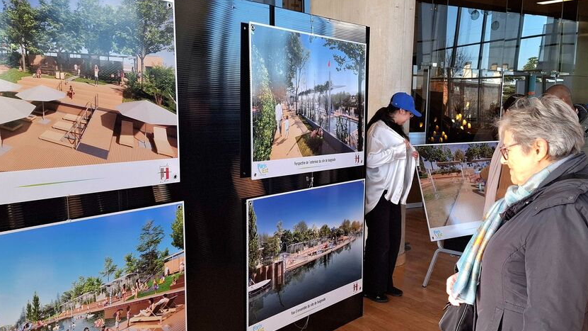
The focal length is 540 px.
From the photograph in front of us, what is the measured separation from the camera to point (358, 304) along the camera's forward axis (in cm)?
428

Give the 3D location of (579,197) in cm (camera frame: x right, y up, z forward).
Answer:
(84, -9, 154)

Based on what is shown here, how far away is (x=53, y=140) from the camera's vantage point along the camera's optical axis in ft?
7.43

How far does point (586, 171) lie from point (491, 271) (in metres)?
0.43

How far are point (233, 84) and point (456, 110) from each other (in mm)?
6203

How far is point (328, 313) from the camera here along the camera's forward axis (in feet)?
13.1

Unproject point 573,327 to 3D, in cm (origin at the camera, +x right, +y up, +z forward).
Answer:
(80, -46, 147)

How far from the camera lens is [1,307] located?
2150 mm

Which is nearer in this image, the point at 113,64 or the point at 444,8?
the point at 113,64

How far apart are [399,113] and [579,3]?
780 centimetres

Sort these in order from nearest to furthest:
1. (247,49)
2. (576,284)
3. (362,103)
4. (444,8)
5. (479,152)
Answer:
(576,284), (247,49), (362,103), (479,152), (444,8)

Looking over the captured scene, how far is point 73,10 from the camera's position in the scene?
231cm

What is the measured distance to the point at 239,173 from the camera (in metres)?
3.11

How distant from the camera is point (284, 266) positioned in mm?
3476

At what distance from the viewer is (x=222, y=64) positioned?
2973 mm

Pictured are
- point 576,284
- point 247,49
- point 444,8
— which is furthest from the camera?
point 444,8

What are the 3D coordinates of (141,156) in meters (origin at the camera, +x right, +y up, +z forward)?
(-0.71, 0.04, 2.58)

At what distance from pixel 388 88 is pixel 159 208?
10.7ft

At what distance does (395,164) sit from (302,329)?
63.9 inches

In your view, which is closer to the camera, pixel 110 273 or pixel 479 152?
pixel 110 273

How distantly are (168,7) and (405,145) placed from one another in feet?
8.23

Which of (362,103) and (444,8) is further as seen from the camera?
(444,8)

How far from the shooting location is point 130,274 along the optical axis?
102 inches
